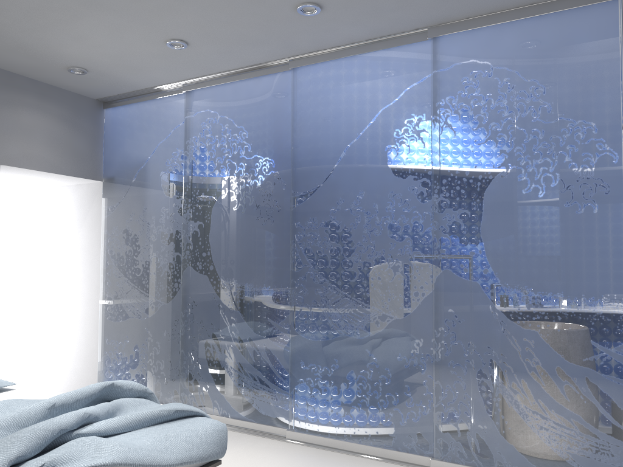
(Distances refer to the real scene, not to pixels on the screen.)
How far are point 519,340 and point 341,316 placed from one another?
1.14 m

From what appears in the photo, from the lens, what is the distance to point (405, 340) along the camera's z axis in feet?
11.2

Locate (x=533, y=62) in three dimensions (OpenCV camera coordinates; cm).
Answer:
(127, -98, 309)

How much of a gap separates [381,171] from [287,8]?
1.16 meters

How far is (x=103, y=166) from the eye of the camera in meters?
5.00

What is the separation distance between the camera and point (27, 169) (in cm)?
437

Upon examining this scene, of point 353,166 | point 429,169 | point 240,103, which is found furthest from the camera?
point 240,103

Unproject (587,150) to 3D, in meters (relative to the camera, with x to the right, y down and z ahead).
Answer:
(1.50, -0.45, 2.93)

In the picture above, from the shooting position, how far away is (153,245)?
4.63m

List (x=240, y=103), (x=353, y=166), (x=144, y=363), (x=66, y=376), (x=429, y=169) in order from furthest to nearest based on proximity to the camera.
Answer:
(x=66, y=376)
(x=144, y=363)
(x=240, y=103)
(x=353, y=166)
(x=429, y=169)

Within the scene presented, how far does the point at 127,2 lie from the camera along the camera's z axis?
311 cm

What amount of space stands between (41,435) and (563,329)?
2.59m

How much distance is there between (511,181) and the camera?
312 centimetres

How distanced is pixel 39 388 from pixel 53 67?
3133 mm

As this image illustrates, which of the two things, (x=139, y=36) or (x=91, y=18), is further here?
(x=139, y=36)

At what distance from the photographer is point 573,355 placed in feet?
9.56

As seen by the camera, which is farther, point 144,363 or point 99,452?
point 144,363

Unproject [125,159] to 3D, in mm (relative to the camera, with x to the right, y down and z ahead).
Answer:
(-1681, -666, 4863)

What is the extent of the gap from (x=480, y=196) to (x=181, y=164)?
8.19ft

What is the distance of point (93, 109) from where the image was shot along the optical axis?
4.96 metres

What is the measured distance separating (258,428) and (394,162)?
2162mm

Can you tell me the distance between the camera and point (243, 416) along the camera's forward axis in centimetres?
404

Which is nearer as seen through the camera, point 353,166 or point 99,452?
point 99,452
